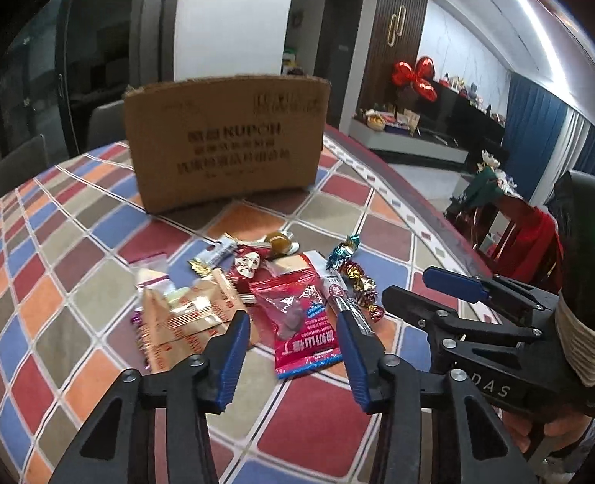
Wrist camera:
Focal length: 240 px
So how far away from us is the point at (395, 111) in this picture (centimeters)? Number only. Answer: 214.6
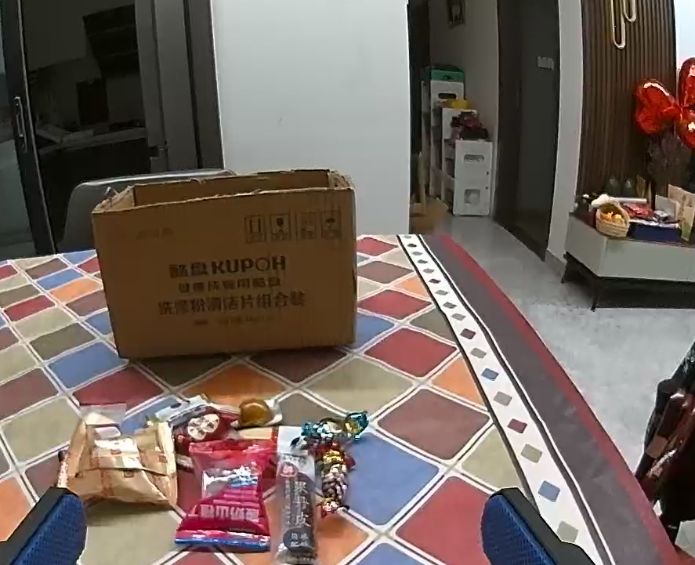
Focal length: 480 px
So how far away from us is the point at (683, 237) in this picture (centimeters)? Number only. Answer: 209.5
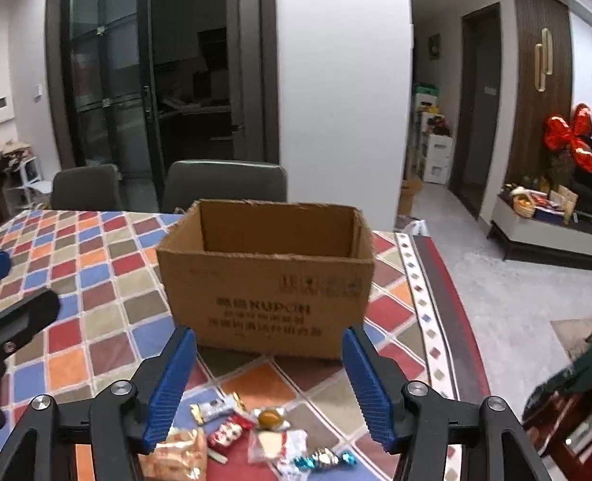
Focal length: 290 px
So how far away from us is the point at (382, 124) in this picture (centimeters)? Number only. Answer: 121.9
